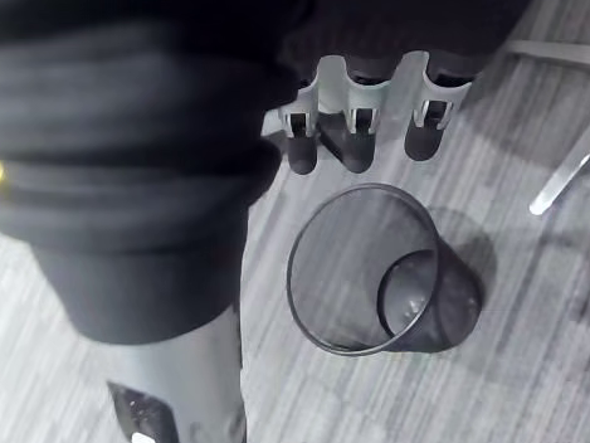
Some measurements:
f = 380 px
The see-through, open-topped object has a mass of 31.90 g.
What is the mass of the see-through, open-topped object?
Its mass is 31.90 g.
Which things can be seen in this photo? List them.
Clear cup, black ribbed sleeve, metal-and-black gripper parts, pale stick-like pieces, grey streaked surface
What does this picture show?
A see-through cup stands on a grey streaked surface, with a black ribbed sleeve on the left and dark-tipped metal parts above it.
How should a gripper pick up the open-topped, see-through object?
Grip it gently by its sides and keep it upright so it doesn't crack or tip.
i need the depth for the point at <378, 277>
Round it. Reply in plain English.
The camera sees the point at <378, 277> at a depth of 64 cm.
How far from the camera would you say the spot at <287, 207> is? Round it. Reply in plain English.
In this image, the depth of the spot at <287, 207> is roughly 99 cm.
